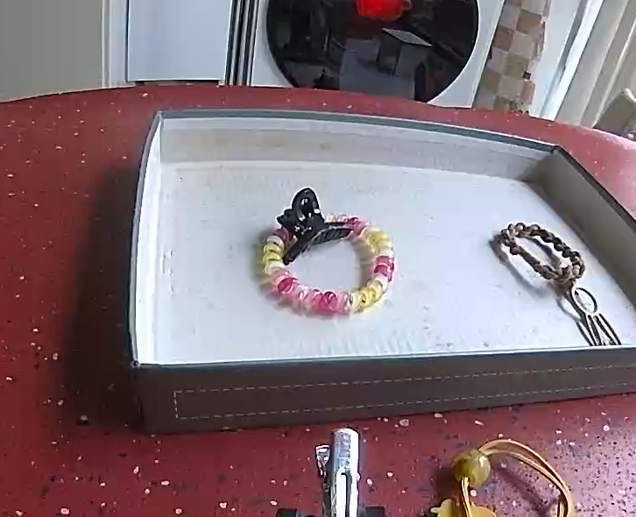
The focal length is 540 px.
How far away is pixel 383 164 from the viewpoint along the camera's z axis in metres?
0.370

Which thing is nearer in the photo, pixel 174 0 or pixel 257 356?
pixel 257 356

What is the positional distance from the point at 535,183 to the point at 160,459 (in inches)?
13.59

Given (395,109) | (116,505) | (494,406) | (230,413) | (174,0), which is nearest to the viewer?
(116,505)

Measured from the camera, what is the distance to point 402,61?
1.267 m

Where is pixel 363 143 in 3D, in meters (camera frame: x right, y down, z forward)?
(0.030, -0.079, 0.359)

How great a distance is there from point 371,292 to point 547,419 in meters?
0.097

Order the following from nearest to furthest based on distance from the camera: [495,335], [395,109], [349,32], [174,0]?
1. [495,335]
2. [395,109]
3. [174,0]
4. [349,32]

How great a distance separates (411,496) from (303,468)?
1.56 inches

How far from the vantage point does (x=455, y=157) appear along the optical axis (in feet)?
1.243

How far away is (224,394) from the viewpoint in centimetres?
17.2

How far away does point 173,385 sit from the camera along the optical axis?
164 millimetres

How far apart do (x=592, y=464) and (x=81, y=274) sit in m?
0.251

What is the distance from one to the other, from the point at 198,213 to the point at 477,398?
0.579 ft

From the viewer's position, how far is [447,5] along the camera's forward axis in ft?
3.904

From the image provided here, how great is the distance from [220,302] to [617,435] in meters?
0.191

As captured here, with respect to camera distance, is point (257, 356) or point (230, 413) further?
point (257, 356)

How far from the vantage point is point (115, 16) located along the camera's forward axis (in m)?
0.863

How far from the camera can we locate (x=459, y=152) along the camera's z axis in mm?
377

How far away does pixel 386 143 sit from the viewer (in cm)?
36.3

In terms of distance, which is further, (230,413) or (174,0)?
(174,0)

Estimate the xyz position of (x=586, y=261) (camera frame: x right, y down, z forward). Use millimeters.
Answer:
(170, -5, 317)

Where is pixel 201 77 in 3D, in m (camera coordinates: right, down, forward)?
(-0.277, -0.450, 1.250)
